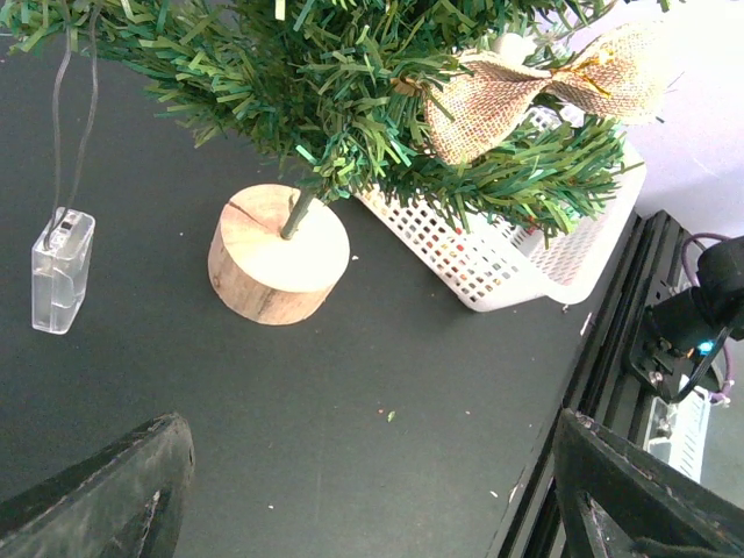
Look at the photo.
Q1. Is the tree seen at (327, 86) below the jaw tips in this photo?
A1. No.

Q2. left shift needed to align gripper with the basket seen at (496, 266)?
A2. no

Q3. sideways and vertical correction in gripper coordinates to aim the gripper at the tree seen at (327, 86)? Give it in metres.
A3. To line the gripper up with the tree seen at (327, 86) in its own frame, it should move 0.017 metres to the left and 0.065 metres up.

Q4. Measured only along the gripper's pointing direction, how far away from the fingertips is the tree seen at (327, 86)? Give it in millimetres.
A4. Roughly 85 millimetres.

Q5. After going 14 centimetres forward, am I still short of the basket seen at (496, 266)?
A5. yes

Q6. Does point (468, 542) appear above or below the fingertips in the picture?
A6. Point (468, 542) appears below the fingertips in the picture.

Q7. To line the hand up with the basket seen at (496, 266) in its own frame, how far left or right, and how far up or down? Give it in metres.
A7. Move the gripper 0.098 metres to the right and 0.081 metres down.

